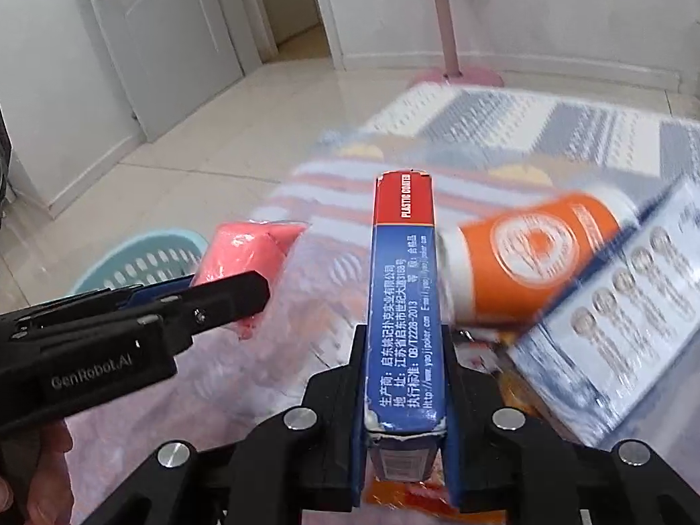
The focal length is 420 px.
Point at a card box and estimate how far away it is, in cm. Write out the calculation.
Location: (405, 302)
Endpoints: (367, 327), (441, 327)
Size in the image = 441 - 367 = 74 px
True size ~ 1.7 cm
Depth = focal length * true size / size in the image = 420 * 1.7 / 74 = 9.6 cm
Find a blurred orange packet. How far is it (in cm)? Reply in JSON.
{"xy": [432, 503], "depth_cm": 15.9}
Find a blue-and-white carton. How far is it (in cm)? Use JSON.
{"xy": [633, 316], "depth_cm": 15.2}
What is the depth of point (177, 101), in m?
1.877
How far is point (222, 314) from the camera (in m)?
0.150
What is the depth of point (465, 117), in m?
0.437
